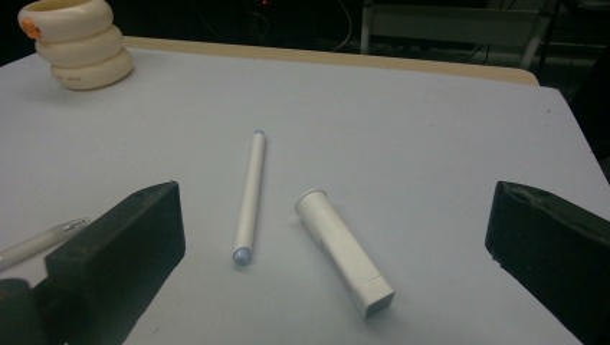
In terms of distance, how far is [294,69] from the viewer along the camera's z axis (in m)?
0.429

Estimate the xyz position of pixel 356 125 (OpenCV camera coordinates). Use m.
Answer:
(0.053, -0.048, 0.320)

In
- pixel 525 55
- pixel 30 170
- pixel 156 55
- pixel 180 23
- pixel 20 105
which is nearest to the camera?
pixel 30 170

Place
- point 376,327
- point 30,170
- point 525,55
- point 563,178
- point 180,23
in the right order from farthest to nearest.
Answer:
point 180,23, point 525,55, point 30,170, point 563,178, point 376,327

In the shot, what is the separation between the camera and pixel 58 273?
52mm

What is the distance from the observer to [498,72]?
0.425m

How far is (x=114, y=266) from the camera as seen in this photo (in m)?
0.060

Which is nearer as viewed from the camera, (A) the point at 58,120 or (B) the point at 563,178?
(B) the point at 563,178

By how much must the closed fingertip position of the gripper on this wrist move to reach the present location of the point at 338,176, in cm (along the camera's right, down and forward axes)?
(2.1, -0.6, 15.5)

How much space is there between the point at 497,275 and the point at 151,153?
1.001 ft

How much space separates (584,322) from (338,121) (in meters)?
0.278

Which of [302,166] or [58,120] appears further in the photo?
[58,120]

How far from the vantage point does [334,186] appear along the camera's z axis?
259 millimetres

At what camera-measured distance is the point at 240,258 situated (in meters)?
0.204

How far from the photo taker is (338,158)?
0.283 meters

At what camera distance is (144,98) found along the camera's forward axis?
395mm

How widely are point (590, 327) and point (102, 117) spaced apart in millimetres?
434

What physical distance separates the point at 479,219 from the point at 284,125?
0.200 metres

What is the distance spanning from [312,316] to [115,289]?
14.1cm

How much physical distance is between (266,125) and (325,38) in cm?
161.8

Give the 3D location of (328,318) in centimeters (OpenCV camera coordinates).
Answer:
(1.4, 8.4, 17.9)

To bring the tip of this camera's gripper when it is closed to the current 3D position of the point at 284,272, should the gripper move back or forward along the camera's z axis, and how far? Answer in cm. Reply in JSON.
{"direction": "forward", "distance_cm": 9.1}

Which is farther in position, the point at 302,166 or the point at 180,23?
the point at 180,23

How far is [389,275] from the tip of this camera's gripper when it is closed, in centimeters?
11.1

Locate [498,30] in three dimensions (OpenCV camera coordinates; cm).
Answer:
(83.4, -61.0, 132.7)

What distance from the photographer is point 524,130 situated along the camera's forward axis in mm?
295

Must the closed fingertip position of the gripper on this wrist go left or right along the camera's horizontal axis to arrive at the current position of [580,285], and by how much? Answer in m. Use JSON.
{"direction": "right", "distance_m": 0.047}
